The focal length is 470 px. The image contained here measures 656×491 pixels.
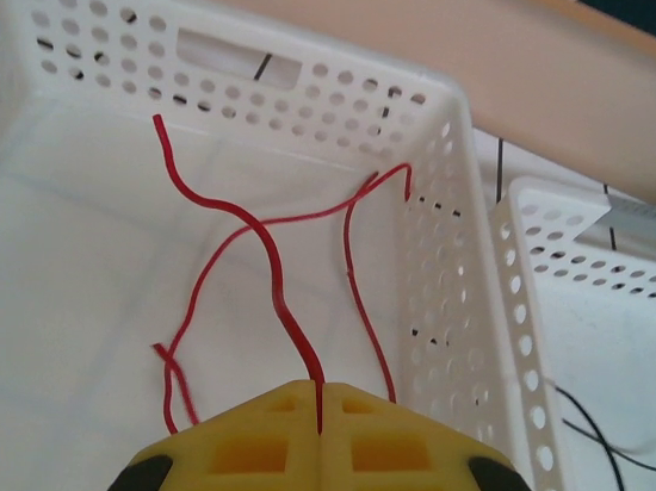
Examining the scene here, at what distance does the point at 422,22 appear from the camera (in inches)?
13.20

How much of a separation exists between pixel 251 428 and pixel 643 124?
404 millimetres

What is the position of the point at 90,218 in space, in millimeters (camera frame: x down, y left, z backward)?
(-14, 126, -243)

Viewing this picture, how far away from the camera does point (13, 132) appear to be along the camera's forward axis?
25.0 cm

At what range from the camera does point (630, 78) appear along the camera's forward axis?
1.108 ft

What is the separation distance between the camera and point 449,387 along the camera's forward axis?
8.52 inches

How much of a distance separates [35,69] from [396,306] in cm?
24.5

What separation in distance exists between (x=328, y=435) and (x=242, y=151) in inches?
9.59

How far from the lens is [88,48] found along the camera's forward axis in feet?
0.807

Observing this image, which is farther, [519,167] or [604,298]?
[519,167]

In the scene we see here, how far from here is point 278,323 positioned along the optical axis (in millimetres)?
247

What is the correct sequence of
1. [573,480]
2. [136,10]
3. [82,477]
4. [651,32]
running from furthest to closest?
[651,32]
[136,10]
[82,477]
[573,480]

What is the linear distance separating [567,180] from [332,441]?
0.384 metres

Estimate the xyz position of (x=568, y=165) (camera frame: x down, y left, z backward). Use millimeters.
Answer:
(-69, -205, -408)

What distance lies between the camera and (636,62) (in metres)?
0.328

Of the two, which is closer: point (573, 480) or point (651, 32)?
point (573, 480)

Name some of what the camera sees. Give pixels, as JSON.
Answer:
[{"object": "red cable", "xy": [276, 269]}]

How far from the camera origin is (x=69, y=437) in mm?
192
